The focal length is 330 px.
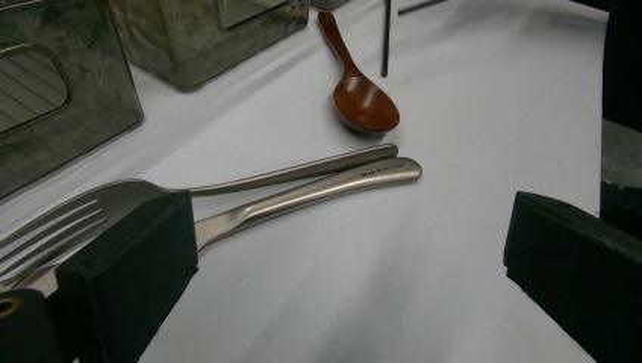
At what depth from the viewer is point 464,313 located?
146 mm

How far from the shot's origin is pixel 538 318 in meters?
0.149

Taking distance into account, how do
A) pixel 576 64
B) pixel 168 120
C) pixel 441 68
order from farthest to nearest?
pixel 576 64, pixel 441 68, pixel 168 120

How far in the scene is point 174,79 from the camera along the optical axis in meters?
0.217

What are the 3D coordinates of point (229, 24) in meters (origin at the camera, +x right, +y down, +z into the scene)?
(-0.061, -0.106, 0.221)

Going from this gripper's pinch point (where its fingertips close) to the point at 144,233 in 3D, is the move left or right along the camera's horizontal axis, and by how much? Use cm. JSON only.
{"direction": "left", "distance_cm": 4.6}

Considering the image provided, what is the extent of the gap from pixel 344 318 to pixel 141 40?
20.8 centimetres

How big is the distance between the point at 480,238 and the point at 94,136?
0.706 feet

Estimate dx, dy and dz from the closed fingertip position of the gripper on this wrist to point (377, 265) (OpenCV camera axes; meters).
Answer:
(0.017, 0.034, 0.044)

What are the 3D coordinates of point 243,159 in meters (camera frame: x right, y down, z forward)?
(-0.044, -0.012, 0.190)

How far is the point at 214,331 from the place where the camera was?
5.08 inches

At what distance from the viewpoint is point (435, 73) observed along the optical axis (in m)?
0.281

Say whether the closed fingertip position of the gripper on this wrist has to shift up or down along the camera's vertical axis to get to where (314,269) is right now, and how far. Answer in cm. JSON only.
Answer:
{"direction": "down", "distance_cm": 3.5}

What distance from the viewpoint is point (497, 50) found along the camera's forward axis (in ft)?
1.069

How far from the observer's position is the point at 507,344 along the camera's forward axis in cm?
13.9

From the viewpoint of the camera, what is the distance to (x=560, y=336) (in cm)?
14.4

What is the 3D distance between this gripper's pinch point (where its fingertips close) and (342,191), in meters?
0.067

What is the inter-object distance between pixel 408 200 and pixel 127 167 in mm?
155

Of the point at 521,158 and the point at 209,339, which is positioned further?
the point at 521,158

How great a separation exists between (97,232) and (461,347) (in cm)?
16.6

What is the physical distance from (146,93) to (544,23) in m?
0.443

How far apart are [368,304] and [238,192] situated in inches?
3.40

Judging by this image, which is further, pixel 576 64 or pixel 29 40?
pixel 576 64

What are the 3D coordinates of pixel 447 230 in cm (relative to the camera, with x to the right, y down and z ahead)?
(6.8, 2.7, 17.5)

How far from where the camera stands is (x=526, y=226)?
0.265ft

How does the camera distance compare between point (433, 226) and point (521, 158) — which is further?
point (521, 158)

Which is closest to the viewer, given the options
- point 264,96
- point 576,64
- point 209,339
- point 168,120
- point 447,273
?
point 209,339
